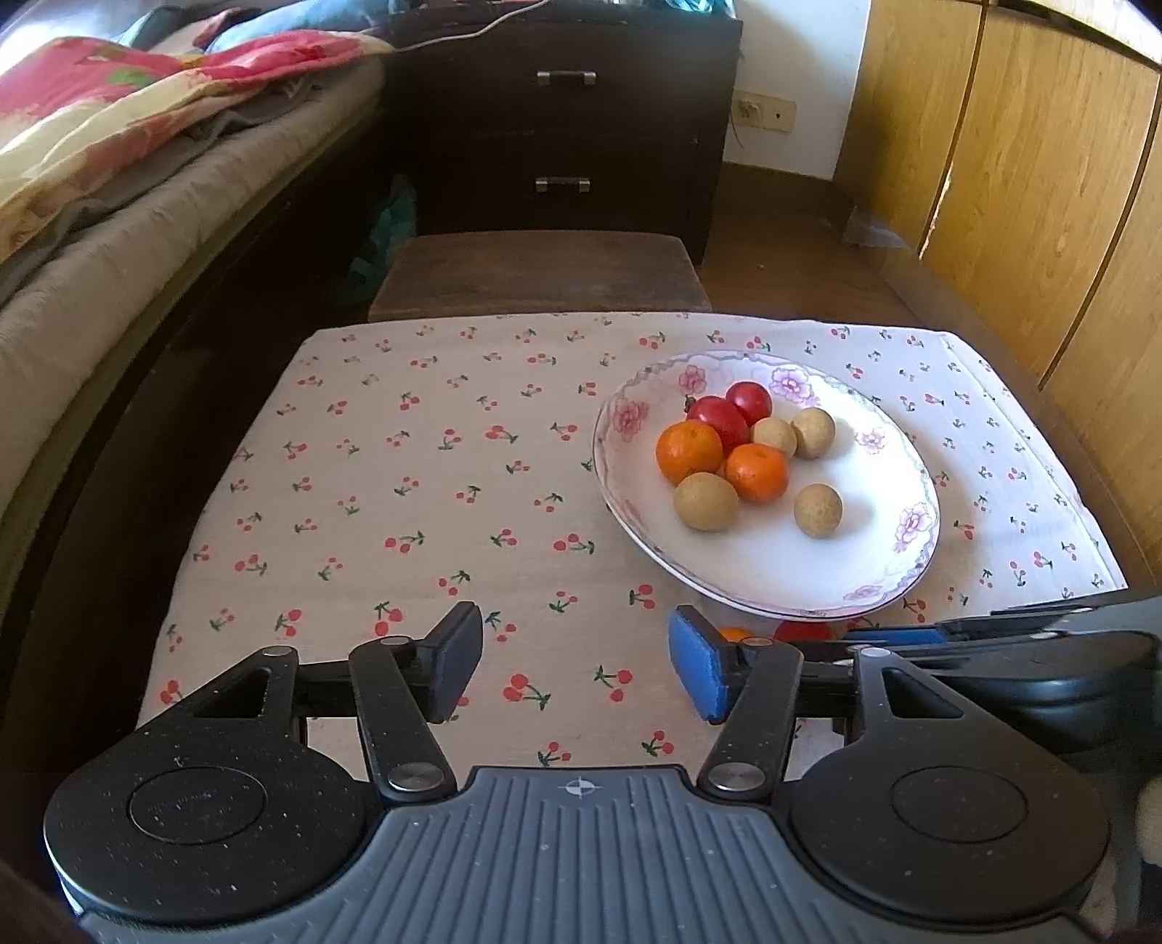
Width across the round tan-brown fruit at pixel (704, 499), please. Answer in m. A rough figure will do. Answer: 0.03 m
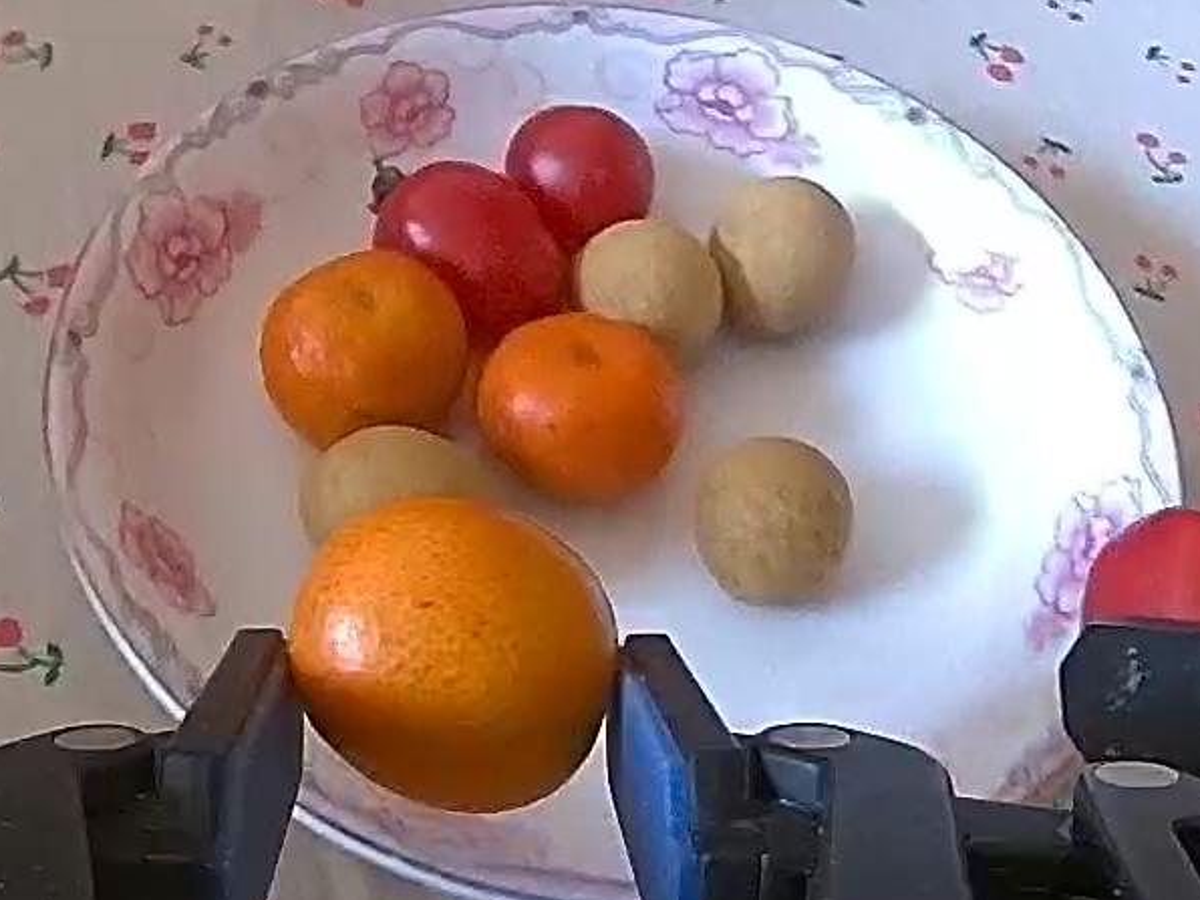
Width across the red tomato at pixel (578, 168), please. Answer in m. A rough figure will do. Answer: 0.02 m
